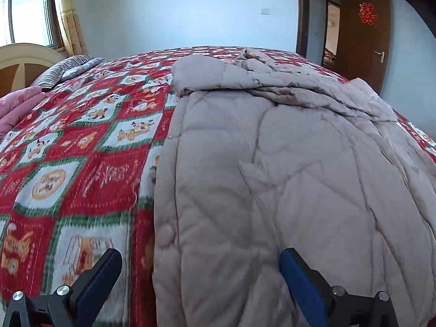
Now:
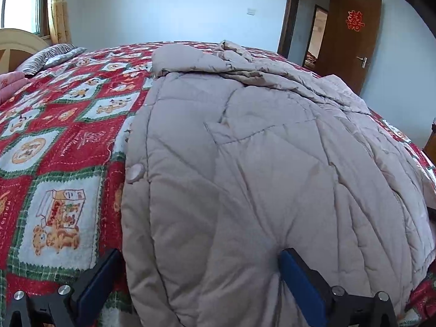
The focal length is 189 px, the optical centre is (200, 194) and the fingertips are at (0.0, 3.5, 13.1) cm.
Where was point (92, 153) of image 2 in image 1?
[117, 195]
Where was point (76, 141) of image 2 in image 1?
[99, 177]
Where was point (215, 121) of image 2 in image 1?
[248, 161]
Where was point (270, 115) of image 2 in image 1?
[305, 148]
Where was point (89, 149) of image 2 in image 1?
[113, 189]
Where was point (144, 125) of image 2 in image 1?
[171, 170]
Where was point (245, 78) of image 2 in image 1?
[275, 96]
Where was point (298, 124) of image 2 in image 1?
[335, 158]
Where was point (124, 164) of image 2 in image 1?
[153, 214]
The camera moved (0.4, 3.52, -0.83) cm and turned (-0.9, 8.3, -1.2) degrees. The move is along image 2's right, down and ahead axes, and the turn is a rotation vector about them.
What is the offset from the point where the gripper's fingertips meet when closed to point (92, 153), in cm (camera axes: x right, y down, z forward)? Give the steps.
In image 1: (117, 195)
Lens distortion: too large to triangulate
Depth ≈ 15.9 cm
Right of the camera ≈ -10.4 cm
Down from the camera ≈ -4.0 cm
Offset = (right, down, depth) - fingertips = (-10.4, -4.0, 15.9) - (0.0, 3.5, 13.1) = (-10.4, -7.5, 2.8) cm
Between the fingers? no
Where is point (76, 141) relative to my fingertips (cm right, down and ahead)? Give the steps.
In image 1: (99, 177)
Lens distortion: too large to triangulate
Depth ≈ 17.2 cm
Right of the camera ≈ -13.7 cm
Down from the camera ≈ -5.9 cm
Offset = (right, down, depth) - fingertips = (-13.7, -5.9, 17.2) - (0.0, 3.5, 13.1) = (-13.7, -9.4, 4.1) cm
Between the fingers? no
